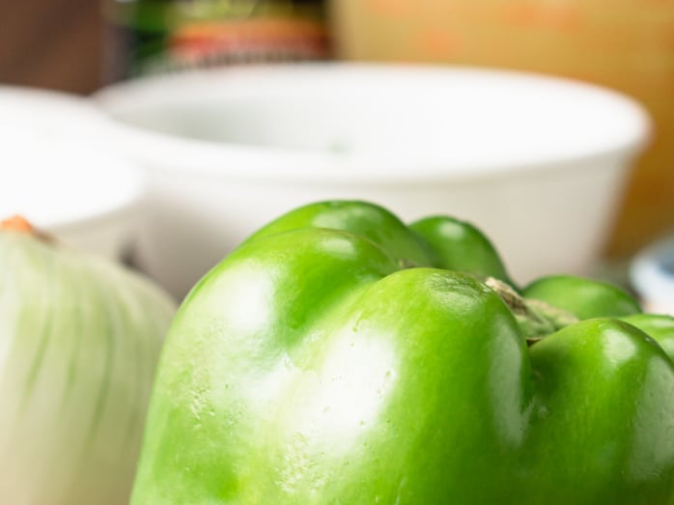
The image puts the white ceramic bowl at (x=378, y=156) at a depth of 62 centimeters.
